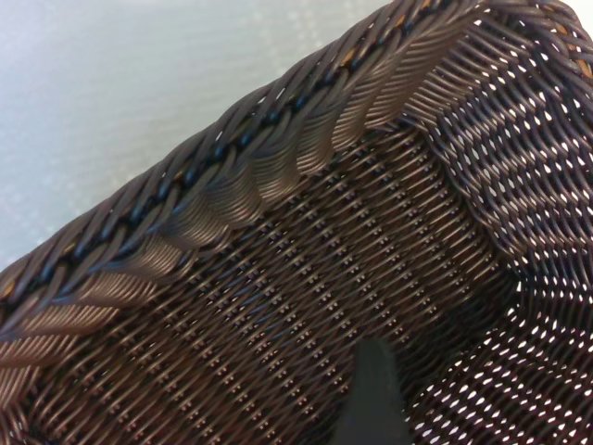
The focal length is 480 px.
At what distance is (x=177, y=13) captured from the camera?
245 mm

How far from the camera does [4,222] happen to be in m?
0.23

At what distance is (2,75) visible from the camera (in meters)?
0.23

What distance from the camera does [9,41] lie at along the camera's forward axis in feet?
0.74

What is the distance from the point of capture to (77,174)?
240mm

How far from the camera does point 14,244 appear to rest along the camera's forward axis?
0.23m

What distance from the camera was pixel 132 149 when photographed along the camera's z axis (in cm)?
24.5
